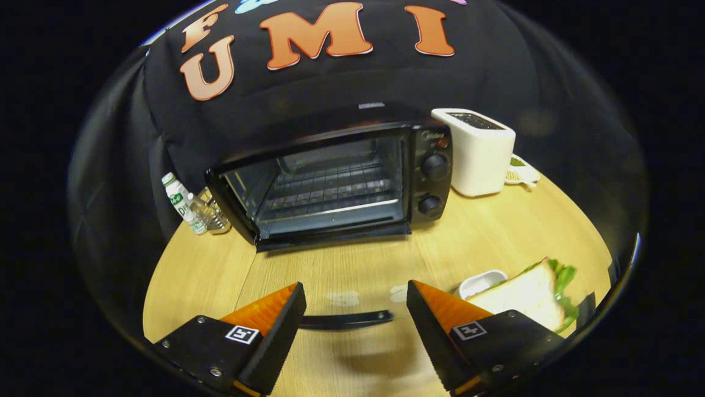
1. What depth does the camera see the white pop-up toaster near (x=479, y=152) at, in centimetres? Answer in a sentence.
Relative to the camera, the white pop-up toaster near (x=479, y=152) sits at a depth of 28.6 centimetres.
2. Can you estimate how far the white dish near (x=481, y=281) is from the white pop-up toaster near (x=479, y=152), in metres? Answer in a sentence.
Between the white pop-up toaster near (x=479, y=152) and the white dish near (x=481, y=281), the distance is 0.240 metres.
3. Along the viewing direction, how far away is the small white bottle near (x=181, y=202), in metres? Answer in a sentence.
The small white bottle near (x=181, y=202) appears at a camera distance of 0.329 metres.
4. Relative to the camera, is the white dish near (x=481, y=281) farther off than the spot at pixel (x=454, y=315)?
Yes.
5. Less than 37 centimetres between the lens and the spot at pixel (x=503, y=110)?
No.
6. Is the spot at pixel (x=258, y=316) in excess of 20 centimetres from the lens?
No.
